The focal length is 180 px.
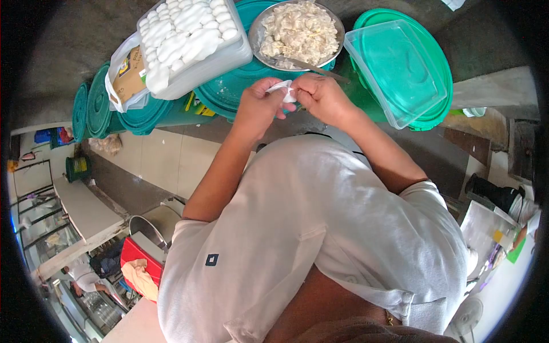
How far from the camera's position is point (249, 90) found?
282 millimetres

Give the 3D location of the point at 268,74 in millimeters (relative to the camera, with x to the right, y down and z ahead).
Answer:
(-25, -262, 459)

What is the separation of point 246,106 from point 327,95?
0.444 ft

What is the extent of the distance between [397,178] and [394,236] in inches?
6.66

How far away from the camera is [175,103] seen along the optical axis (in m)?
0.517

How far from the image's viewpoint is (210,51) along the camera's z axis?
12.89 inches

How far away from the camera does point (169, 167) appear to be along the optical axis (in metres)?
1.535

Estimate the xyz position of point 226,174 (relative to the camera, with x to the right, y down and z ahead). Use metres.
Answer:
(-0.090, 0.016, 0.302)

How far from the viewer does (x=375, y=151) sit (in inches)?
11.03

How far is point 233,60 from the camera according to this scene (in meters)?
0.377

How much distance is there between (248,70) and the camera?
45.1 centimetres

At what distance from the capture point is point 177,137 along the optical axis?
1452 mm

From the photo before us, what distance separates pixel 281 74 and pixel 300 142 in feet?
0.841

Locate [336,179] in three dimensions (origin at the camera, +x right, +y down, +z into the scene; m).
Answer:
(0.082, 0.019, 0.232)

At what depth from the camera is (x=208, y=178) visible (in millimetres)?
312
